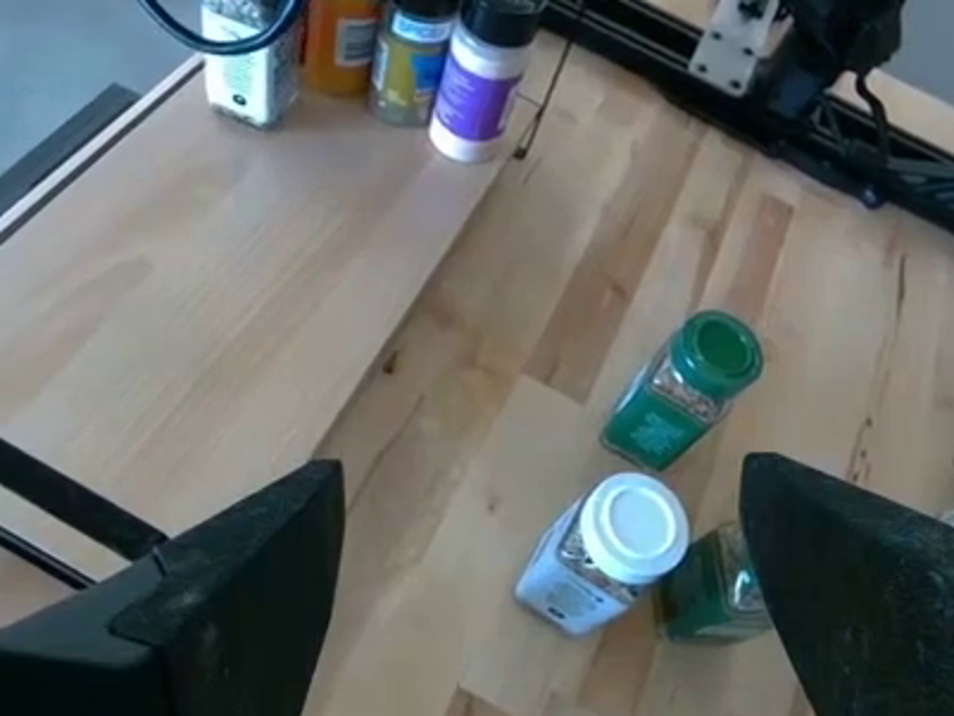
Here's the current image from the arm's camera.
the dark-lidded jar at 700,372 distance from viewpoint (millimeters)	377
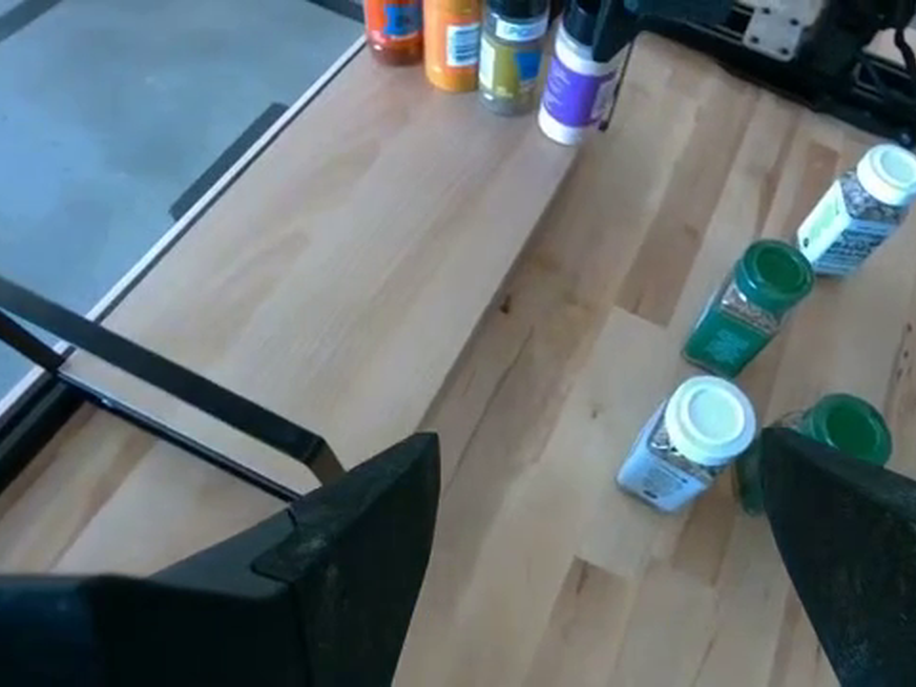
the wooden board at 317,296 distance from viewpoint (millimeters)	388
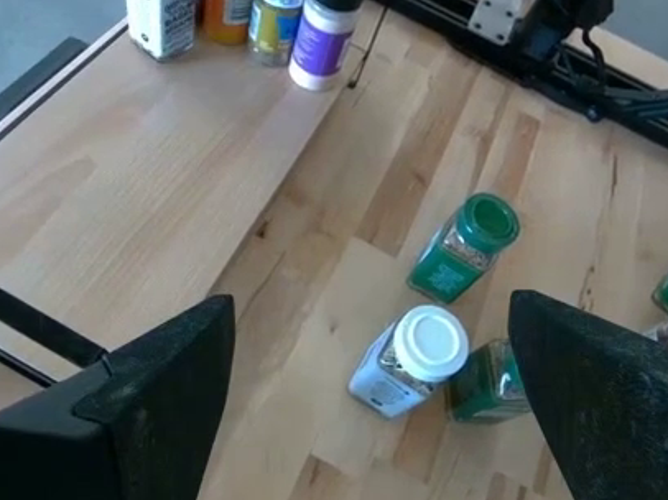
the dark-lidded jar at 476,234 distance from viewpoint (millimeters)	377
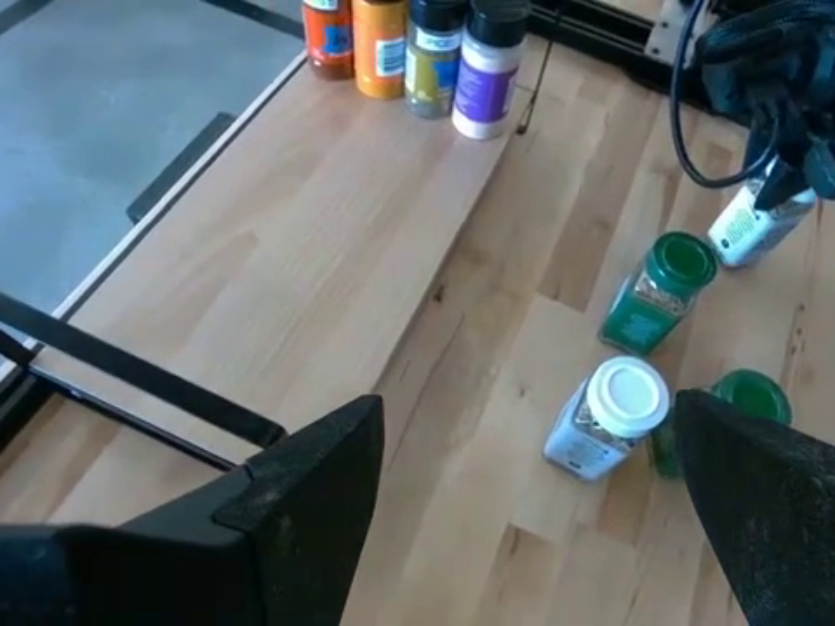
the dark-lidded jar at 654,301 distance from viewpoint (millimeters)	386
